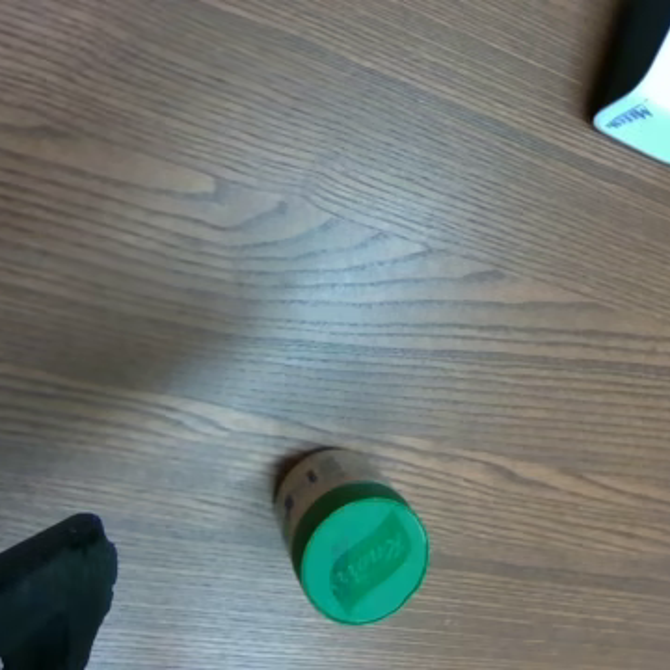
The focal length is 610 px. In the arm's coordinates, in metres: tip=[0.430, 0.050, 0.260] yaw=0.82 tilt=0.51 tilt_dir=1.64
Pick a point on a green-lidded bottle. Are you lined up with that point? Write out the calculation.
Green-lidded bottle: pixel (356, 538)
Spot straight below the gripper: (237, 352)
Error right in the picture ~ 0.046 m
Error up in the picture ~ -0.082 m
Picture right, in the arm's axes = (cos(yaw), sin(yaw)) = (cos(0.82), sin(0.82)) = (0.682, 0.731)
Picture up, in the arm's axes = (-sin(yaw), cos(yaw)) = (-0.731, 0.682)
Move = error right * picture right + error up * picture up = 0.046 * (0.682, 0.731) + (-0.082) * (-0.731, 0.682) = (0.091, -0.022) m
New position = tip + move = (0.430, 0.050) + (0.091, -0.022) = (0.521, 0.028) m
Distance to move = sqrt(0.091**2 + (-0.022)**2) = 0.094 m
Lined up (within 0.02 m)? 0.094 >= 0.02, so no
